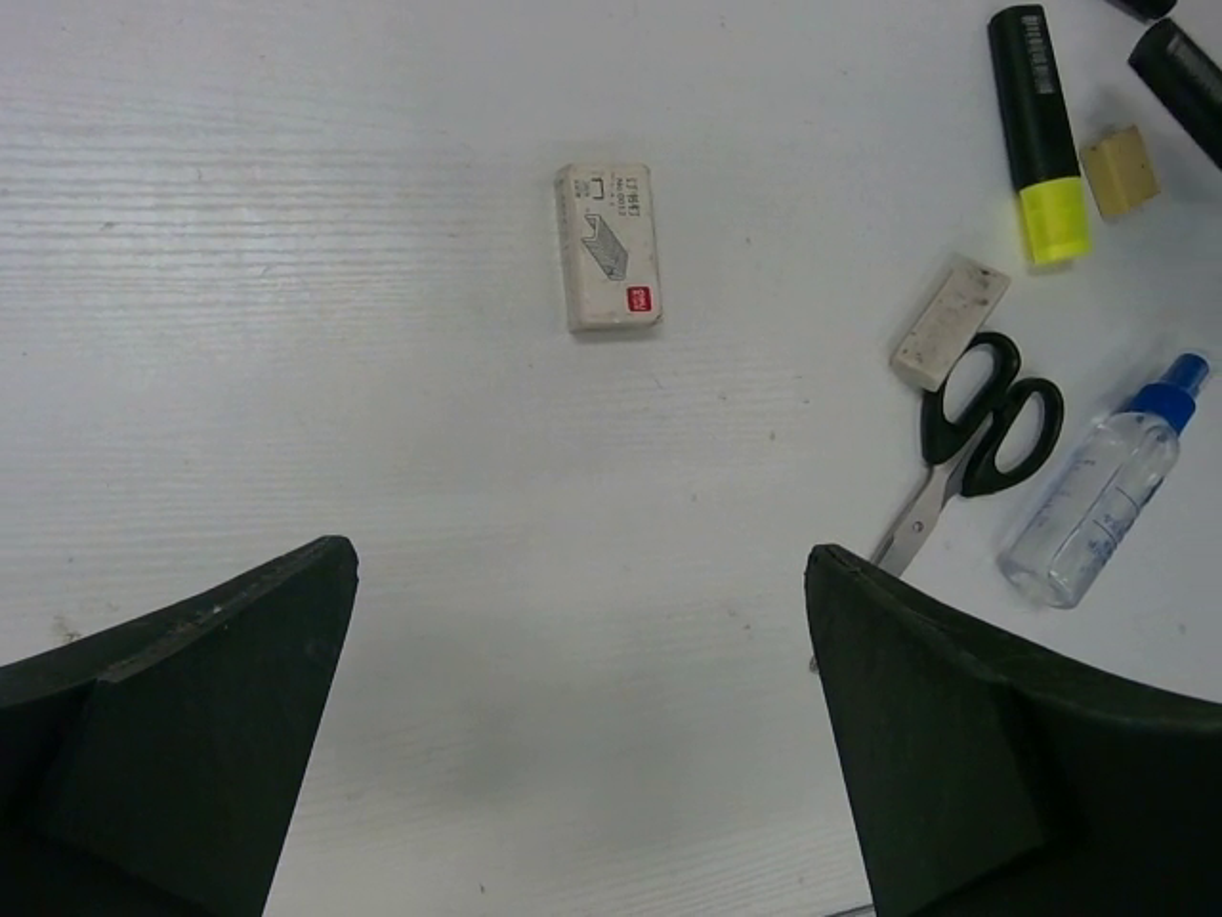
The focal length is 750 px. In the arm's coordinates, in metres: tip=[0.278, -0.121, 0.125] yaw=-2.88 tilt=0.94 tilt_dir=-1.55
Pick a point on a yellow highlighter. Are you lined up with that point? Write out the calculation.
Yellow highlighter: pixel (1045, 172)
Spot straight below the gripper: (488, 526)
Gap right in the image ≈ 0.223 m
Gap up in the image ≈ 0.143 m
Image right, in the arm's axes = (cos(yaw), sin(yaw)) = (cos(-2.88), sin(-2.88)) = (-0.966, -0.259)
Image up, in the arm's axes = (-sin(yaw), cos(yaw)) = (0.259, -0.966)
Move = gap right × image right + gap up × image up = 0.223 × (-0.966, -0.259) + 0.143 × (0.259, -0.966) = (-0.178, -0.196) m
New position = tip + move = (0.278, -0.121) + (-0.178, -0.196) = (0.100, -0.317) m
Distance to move = √((-0.178)² + (-0.196)²) = 0.265 m
Lined up (within 0.02 m)? 0.265 ≥ 0.02, so no
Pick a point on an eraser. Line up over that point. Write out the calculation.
Eraser: pixel (940, 339)
Spot straight below the gripper: (488, 526)
Gap right in the image ≈ 0.170 m
Gap up in the image ≈ 0.071 m
Image right, in the arm's axes = (cos(yaw), sin(yaw)) = (cos(-2.88), sin(-2.88)) = (-0.966, -0.259)
Image up, in the arm's axes = (-sin(yaw), cos(yaw)) = (0.259, -0.966)
Move = gap right × image right + gap up × image up = 0.170 × (-0.966, -0.259) + 0.071 × (0.259, -0.966) = (-0.146, -0.113) m
New position = tip + move = (0.278, -0.121) + (-0.146, -0.113) = (0.132, -0.234) m
Distance to move = √((-0.146)² + (-0.113)²) = 0.185 m
Lined up before the move (within 0.02 m)? 0.185 ≥ 0.02, so no
